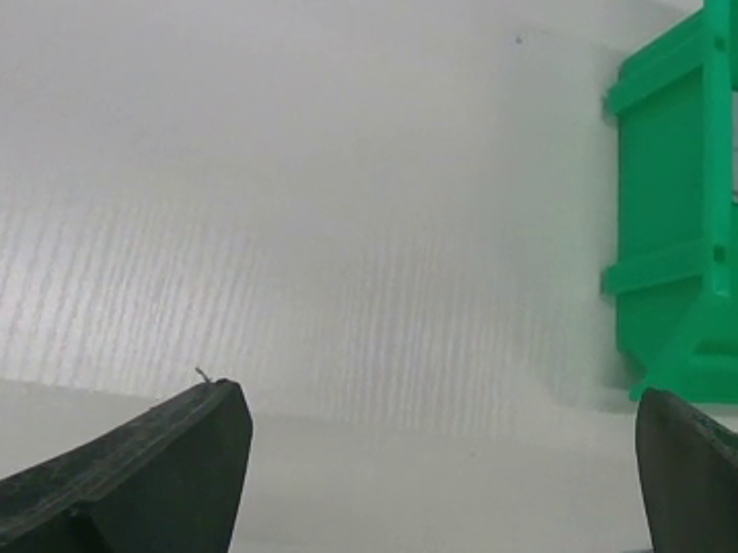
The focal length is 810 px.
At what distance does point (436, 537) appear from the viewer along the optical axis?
0.325 metres

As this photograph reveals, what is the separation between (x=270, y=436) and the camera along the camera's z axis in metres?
0.313

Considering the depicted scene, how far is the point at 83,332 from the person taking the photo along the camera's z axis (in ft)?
0.986

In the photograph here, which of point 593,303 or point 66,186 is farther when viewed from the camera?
point 593,303

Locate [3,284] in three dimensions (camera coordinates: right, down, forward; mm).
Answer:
(-127, 3, 296)

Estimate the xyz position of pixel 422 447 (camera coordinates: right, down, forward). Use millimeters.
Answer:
(22, 71, 330)

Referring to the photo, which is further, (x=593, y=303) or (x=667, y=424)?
(x=593, y=303)

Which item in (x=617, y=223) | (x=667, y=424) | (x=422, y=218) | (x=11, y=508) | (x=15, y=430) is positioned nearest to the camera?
(x=11, y=508)

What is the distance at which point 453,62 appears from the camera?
36.5 cm

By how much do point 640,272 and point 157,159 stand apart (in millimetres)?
205

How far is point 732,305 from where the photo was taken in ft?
1.276

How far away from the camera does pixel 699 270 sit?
0.304m

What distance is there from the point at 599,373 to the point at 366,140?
148 millimetres

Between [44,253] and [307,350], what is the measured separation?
101mm

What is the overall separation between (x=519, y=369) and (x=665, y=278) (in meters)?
0.074

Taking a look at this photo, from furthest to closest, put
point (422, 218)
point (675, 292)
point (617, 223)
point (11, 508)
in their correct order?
1. point (617, 223)
2. point (422, 218)
3. point (675, 292)
4. point (11, 508)

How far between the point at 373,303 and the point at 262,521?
0.314 feet

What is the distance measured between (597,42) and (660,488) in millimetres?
316

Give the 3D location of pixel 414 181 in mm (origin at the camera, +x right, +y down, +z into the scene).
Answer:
(20, -40, 349)

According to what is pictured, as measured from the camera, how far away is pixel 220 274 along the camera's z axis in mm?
318

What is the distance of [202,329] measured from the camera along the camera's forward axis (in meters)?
0.313

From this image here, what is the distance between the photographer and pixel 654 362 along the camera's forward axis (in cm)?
33.2

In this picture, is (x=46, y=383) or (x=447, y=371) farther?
(x=447, y=371)
